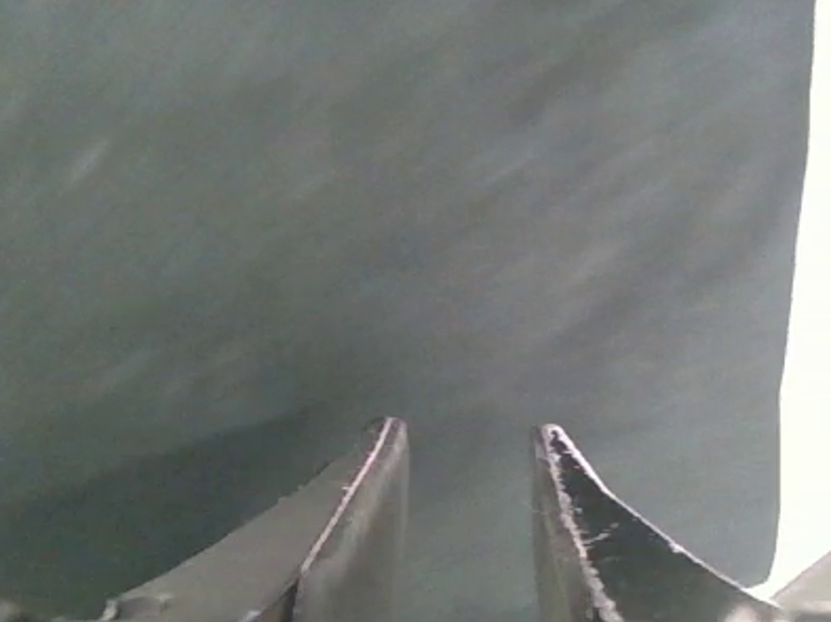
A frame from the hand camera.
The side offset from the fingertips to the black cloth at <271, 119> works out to 0.038 metres to the left.
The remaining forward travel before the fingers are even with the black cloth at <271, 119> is 0.052 metres.
